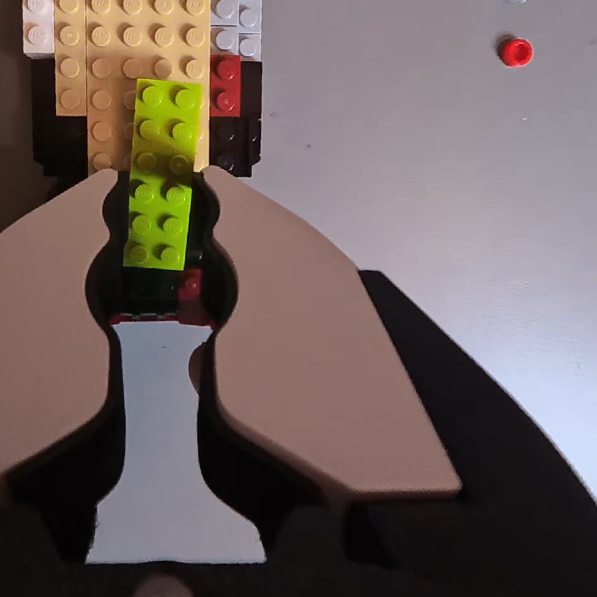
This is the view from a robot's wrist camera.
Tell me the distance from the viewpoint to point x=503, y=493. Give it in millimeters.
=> 74
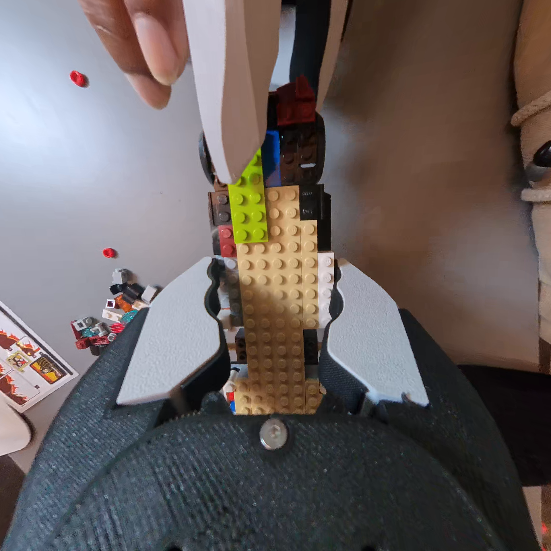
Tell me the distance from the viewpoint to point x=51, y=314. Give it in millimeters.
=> 209
